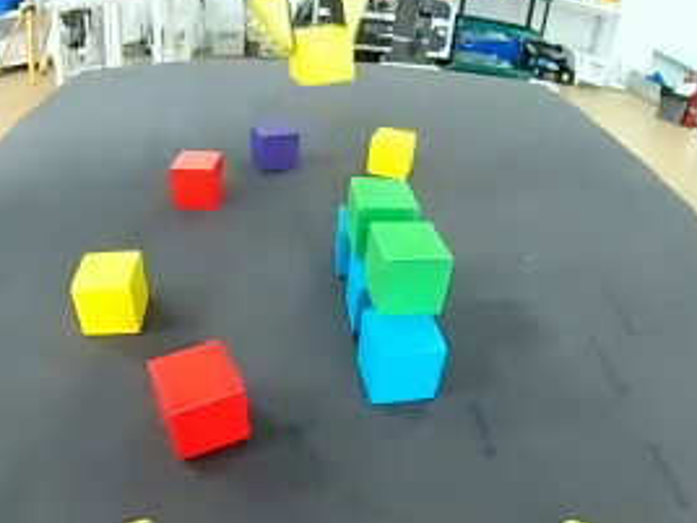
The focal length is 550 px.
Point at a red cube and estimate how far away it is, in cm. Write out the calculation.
Pixel: (196, 381)
Edges: (185, 349), (218, 448)
Span in pixels = sqrt((218 - 185)^2 + (448 - 349)^2) = 104 px
Actual span: about 4.0 cm
Distance = focal length * actual span / span in pixels = 550 * 4.0 / 104 = 21.2 cm
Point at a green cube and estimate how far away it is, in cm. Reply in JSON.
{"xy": [409, 264], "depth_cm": 21.9}
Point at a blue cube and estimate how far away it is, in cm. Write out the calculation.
Pixel: (399, 355)
Edges: (397, 401), (405, 316)
Span in pixels = sqrt((405 - 397)^2 + (401 - 316)^2) = 85 px
Actual span: about 3.7 cm
Distance = focal length * actual span / span in pixels = 550 * 3.7 / 85 = 23.9 cm
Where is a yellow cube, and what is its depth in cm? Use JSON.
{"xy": [110, 284], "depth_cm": 23.3}
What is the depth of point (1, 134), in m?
2.29
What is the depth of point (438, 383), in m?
0.25
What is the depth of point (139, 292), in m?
0.25
